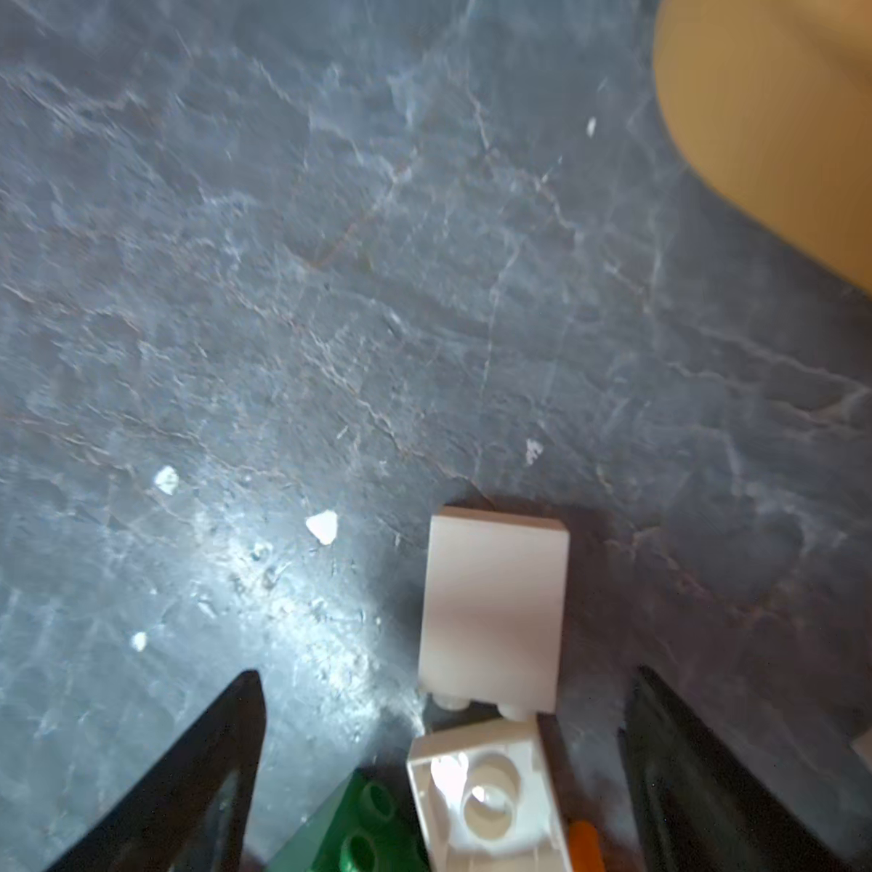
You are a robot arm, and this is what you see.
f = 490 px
What lateral correction lines the TCP up with the green lego at <355, 837> (inches)? Reply in plain English.
Roughly 0.7 inches to the left for the green lego at <355, 837>.
how much up/down does the arm need to go, in the gripper frame, to face the green lego at <355, 837> straight on
(Unit: inches) Tell me briefly.
Target offset 1.5 inches down.
